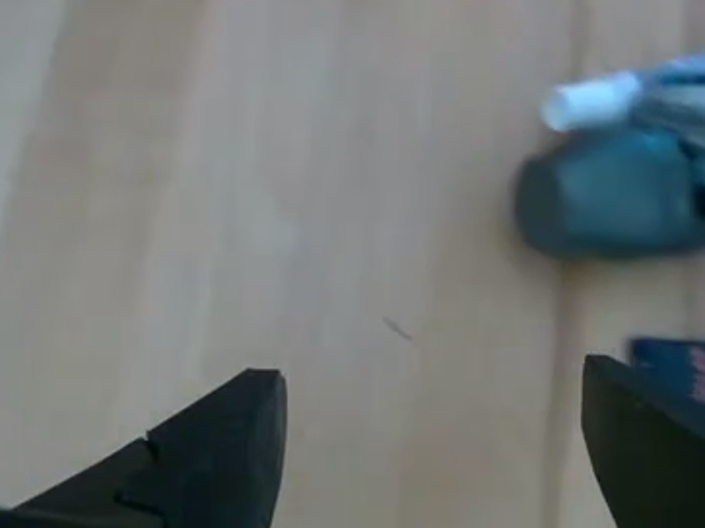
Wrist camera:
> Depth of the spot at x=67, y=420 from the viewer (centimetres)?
19.2 centimetres.
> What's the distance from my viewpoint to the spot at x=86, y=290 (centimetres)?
20.2 centimetres.
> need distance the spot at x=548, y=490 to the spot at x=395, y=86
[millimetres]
152 millimetres.
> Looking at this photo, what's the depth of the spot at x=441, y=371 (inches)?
8.2 inches.
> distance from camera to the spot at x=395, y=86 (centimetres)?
23.3 centimetres.
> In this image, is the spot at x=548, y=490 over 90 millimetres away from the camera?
Yes.
